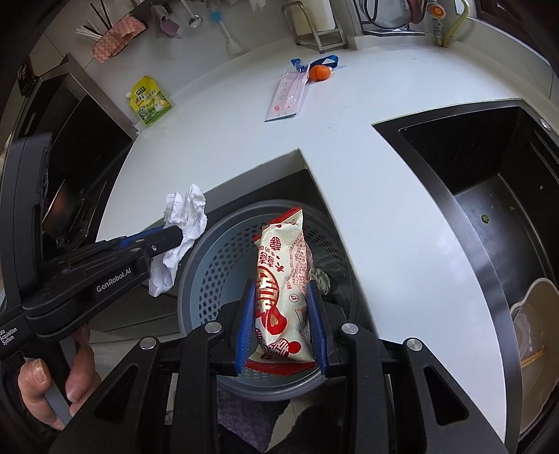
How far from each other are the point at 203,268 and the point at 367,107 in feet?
1.13

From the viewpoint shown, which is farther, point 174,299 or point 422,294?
point 174,299

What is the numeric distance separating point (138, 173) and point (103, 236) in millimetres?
169

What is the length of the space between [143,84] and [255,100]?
53.2 centimetres

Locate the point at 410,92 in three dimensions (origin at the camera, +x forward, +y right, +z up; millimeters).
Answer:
(225, 198, 223)

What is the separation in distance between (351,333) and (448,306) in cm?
10.6

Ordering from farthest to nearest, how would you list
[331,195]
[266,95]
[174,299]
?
1. [174,299]
2. [266,95]
3. [331,195]

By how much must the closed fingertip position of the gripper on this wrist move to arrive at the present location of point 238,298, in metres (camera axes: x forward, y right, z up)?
(0.283, -0.086, -0.083)

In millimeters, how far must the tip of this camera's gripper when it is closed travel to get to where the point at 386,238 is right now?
95

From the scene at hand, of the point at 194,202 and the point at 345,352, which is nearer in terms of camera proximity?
the point at 345,352

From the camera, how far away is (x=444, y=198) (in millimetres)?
149

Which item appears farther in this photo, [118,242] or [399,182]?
[399,182]

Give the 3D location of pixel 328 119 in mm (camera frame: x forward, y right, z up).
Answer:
(246, 62, 156)

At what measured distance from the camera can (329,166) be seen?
20.9cm

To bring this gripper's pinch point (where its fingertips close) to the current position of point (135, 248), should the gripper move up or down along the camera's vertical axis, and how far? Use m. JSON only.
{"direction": "up", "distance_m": 0.030}

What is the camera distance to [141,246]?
0.395 ft

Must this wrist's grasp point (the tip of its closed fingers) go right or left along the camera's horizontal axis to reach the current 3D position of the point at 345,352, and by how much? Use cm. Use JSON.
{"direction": "right", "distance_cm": 2.2}

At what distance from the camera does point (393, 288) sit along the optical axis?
139 mm

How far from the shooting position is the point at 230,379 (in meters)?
0.23

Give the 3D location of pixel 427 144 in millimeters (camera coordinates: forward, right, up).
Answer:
(220, 199, 127)

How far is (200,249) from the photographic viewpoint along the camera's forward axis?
12.54 inches

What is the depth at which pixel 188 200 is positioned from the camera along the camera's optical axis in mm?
180

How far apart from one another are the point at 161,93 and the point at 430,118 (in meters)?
0.78

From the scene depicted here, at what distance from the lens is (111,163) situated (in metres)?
0.61

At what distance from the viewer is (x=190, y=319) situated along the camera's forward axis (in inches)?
11.35

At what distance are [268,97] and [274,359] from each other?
1.313 feet

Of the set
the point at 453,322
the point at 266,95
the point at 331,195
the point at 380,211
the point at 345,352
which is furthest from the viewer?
the point at 266,95
